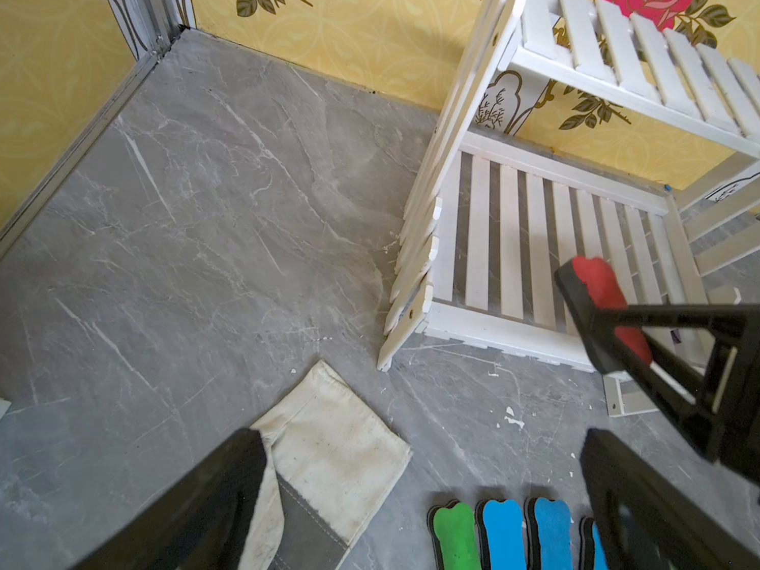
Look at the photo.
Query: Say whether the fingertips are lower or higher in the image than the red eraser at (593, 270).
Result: lower
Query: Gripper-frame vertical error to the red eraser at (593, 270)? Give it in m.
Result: 0.023 metres down
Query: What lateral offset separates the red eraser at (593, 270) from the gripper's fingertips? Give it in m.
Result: 0.118 metres to the right
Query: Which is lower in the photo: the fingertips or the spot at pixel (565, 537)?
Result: the spot at pixel (565, 537)
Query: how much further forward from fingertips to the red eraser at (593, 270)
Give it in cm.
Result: about 13.7 centimetres
